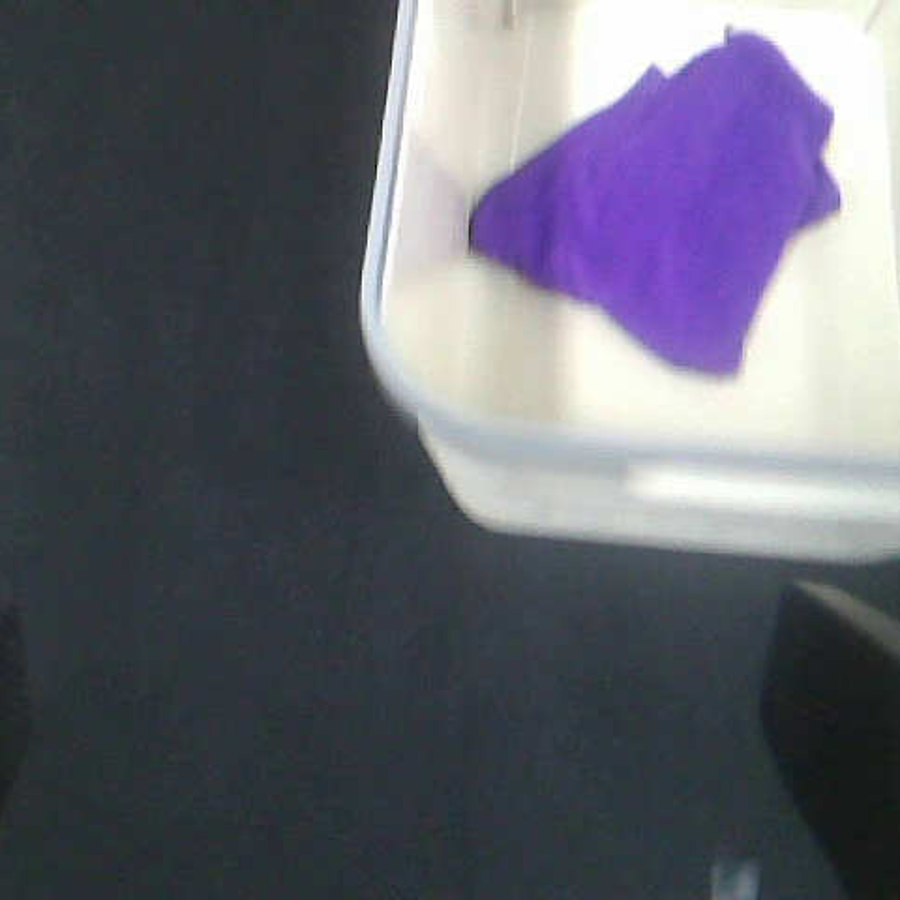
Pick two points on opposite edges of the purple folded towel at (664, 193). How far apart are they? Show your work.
True span ≈ 16.6 cm
Endpoints: (596, 304), (761, 36)
Apparent span = √((761 − 596)² + (304 − 36)²) = 315 px
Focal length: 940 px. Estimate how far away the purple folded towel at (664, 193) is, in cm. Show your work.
Distance from the camera = focal length × true span / apparent span = 940 × 16.6 / 315 = 49.5 cm
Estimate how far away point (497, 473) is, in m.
0.300
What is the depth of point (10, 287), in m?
0.511
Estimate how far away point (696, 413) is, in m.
0.453
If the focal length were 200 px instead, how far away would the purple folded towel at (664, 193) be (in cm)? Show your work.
Distance from the camera = focal length × true span / apparent span = 200 × 16.6 / 315 = 10.5 cm
